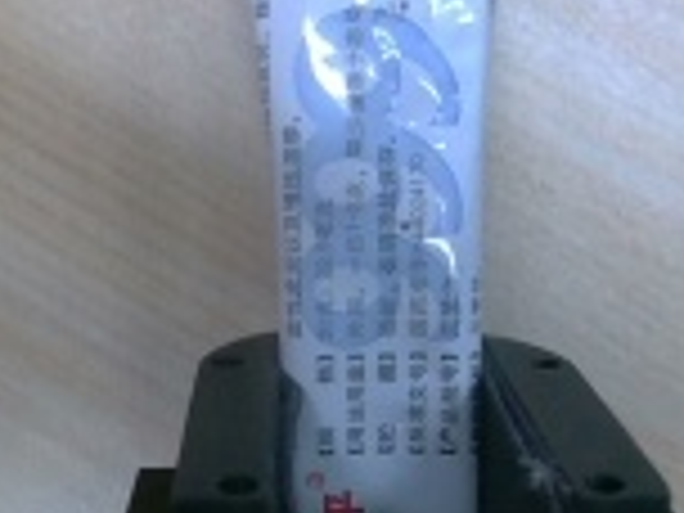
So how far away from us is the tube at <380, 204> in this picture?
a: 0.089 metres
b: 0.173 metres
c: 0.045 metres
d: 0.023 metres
a
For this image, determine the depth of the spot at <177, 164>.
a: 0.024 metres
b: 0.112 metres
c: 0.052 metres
b
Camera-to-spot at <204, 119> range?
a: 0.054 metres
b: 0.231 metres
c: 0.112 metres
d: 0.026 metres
c
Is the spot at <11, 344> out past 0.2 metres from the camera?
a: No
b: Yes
a
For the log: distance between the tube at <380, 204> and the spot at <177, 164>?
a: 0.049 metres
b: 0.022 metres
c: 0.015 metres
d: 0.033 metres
d
